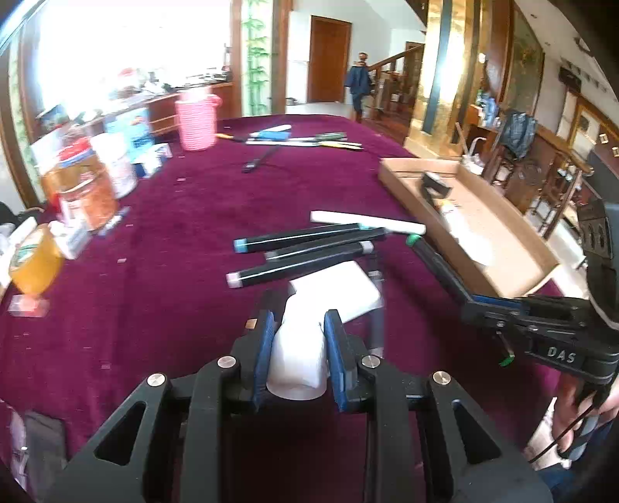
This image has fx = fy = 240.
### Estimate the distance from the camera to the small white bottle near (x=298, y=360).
9.7 centimetres.

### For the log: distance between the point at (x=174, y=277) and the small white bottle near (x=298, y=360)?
17.9 centimetres.

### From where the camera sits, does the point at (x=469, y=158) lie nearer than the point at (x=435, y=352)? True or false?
False.

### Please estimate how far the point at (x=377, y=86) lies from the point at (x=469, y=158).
170.9 centimetres.

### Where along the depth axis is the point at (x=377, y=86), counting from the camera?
258.3 centimetres.

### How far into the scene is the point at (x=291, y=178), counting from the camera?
37.2 centimetres.

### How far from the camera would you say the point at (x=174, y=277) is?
22.2 centimetres.

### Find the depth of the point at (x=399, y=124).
255.2 centimetres.

